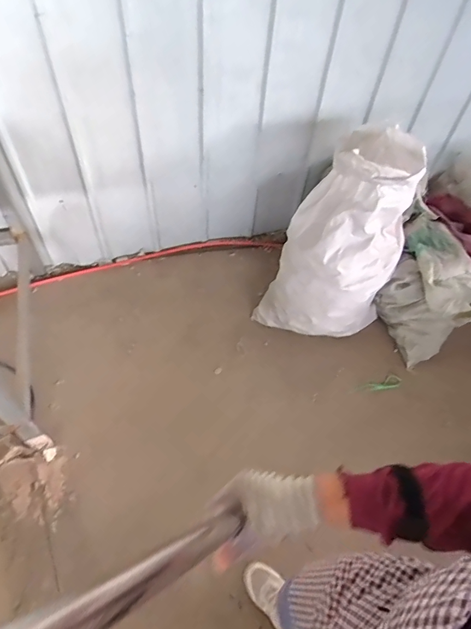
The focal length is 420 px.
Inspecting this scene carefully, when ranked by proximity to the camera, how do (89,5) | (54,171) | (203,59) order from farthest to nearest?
(54,171), (203,59), (89,5)

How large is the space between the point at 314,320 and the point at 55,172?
3.752ft

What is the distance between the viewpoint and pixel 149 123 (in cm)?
151.1

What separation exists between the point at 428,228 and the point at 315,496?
1.57m

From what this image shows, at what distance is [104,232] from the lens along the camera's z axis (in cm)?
185.7

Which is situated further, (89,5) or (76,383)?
(76,383)

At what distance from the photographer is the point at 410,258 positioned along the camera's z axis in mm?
1562

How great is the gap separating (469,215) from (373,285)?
0.72 m

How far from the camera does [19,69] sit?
127.4 cm

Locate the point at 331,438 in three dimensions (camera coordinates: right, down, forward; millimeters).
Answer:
(452, 583, 1967)

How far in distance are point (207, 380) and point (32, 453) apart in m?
0.72

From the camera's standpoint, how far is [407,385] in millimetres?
1869

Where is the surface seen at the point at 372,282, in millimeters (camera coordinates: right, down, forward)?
(507, -118, 1549)

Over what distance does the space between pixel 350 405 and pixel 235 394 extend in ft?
1.73

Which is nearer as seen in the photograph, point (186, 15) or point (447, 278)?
point (186, 15)

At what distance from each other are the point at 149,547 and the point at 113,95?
150.2 centimetres

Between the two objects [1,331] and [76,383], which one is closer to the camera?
[76,383]

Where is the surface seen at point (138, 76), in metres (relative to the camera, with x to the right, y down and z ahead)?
(-0.316, -0.775, 1.365)

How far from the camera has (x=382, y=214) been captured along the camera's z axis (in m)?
1.36

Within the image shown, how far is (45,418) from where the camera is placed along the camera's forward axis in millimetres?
1541

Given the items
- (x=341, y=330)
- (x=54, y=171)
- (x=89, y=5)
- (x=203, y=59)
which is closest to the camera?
(x=89, y=5)

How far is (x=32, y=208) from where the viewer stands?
167.0cm

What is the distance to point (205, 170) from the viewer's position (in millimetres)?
1780
